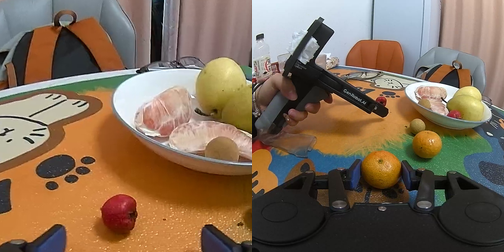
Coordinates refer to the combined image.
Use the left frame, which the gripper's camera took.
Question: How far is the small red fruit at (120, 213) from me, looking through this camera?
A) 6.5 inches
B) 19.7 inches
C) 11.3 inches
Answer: A

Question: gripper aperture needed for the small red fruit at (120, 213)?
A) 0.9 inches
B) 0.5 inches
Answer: A

